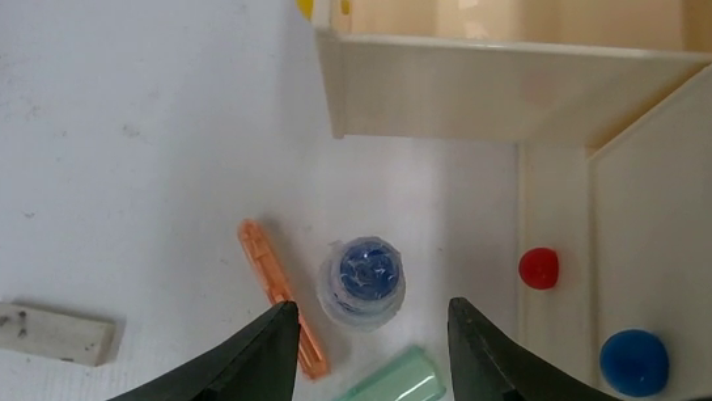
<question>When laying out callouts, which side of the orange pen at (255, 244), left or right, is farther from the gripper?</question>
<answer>Left</answer>
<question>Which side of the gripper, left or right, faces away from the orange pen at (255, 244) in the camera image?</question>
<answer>Right</answer>
